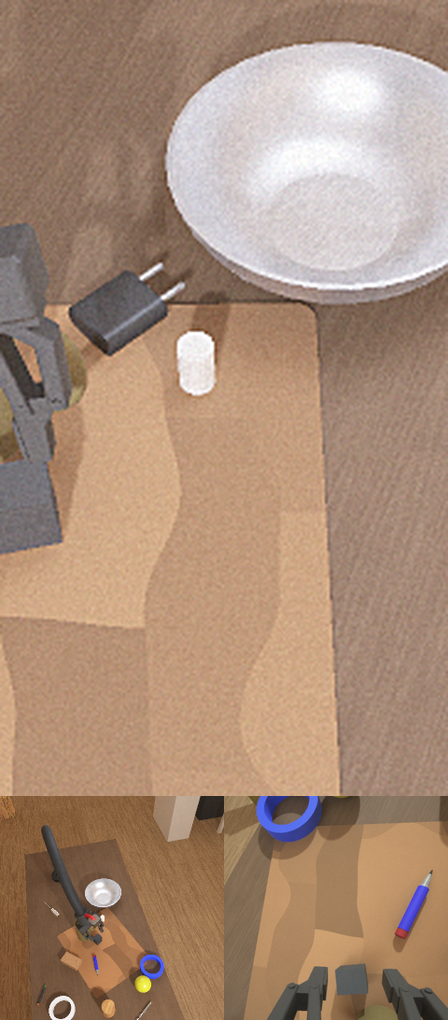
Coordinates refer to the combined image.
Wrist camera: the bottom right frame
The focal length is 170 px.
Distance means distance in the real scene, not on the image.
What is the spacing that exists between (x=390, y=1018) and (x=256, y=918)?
0.228 metres

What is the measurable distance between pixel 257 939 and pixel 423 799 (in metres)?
0.326

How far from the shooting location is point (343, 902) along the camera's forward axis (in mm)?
243

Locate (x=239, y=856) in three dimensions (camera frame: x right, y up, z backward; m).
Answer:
(-0.731, 0.388, -1.294)

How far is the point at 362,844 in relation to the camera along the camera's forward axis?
0.838 feet

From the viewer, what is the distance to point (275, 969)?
0.240 meters

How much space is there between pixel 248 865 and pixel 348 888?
177 millimetres

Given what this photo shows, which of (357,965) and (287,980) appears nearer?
(357,965)

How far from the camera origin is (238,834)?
1.340m

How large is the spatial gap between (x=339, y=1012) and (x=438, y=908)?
0.183 meters

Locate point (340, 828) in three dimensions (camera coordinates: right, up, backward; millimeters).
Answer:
(8, 123, -268)

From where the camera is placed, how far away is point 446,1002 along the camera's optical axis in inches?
7.67

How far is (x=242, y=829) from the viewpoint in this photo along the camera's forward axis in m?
1.342

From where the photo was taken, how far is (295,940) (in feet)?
0.799

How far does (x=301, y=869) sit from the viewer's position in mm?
266

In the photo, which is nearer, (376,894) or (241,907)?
(376,894)
